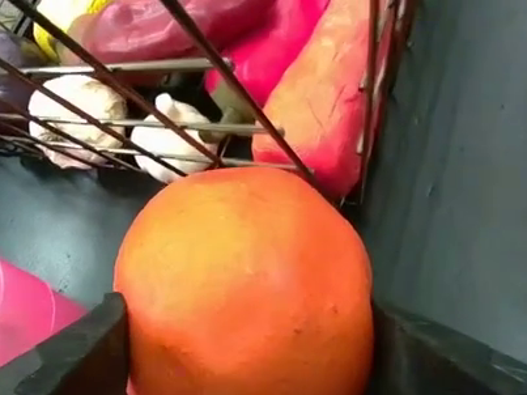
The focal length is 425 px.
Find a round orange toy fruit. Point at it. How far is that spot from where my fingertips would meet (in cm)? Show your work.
Where the fingertips would meet: at (249, 313), depth ~ 11.0 cm
Round orange toy fruit: at (245, 310), depth ~ 8.7 cm
Forward = object depth - fingertip depth = 8.7 - 11.0 = -2.3 cm
Right of the fingertips ~ -0.3 cm
Down from the fingertips ~ -0.4 cm
Straight-line distance = sqrt(forward**2 + right**2 + down**2) = sqrt((-2.3)**2 + (-0.3)**2 + (-0.4)**2) = 2.4 cm
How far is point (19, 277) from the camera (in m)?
0.123
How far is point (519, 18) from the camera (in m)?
0.157
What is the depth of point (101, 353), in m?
0.079
